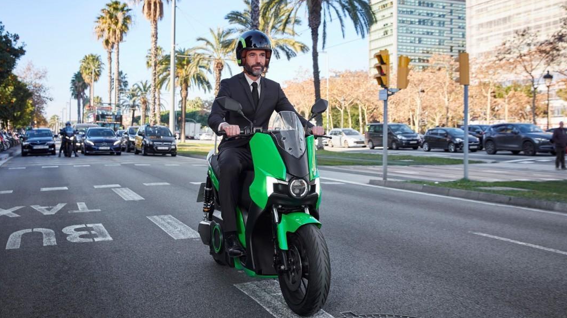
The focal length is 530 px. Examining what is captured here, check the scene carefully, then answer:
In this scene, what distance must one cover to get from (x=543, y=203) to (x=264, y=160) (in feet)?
24.2

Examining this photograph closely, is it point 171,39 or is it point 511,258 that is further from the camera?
point 171,39

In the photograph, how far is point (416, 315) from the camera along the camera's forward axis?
3.54 m

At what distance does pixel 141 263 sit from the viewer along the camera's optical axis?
4992mm

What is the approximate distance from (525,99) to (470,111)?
6091 millimetres

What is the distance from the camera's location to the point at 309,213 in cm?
371

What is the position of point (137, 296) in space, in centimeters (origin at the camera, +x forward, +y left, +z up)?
(397, 110, -103)

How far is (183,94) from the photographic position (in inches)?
1968

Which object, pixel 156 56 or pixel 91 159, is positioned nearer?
pixel 91 159

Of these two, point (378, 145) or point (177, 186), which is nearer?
point (177, 186)

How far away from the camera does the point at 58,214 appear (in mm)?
7991

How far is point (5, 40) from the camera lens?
24.3 metres

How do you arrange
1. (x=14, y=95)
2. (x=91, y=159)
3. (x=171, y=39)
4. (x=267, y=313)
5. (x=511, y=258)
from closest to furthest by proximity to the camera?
(x=267, y=313), (x=511, y=258), (x=91, y=159), (x=171, y=39), (x=14, y=95)

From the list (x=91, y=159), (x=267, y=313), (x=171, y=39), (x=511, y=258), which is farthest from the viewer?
(x=171, y=39)

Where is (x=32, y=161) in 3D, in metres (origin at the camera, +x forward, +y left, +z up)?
(23.32, 11.13, -0.11)

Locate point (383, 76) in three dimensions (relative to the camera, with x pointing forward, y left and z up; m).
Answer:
(13.68, -2.56, 2.11)

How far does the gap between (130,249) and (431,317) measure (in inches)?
132

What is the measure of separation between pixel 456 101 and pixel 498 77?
6132 mm

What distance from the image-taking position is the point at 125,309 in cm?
367

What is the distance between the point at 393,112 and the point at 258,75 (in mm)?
66614

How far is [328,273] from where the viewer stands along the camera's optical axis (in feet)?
10.8

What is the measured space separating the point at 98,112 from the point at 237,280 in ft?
162

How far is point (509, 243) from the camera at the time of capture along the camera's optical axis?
603 cm
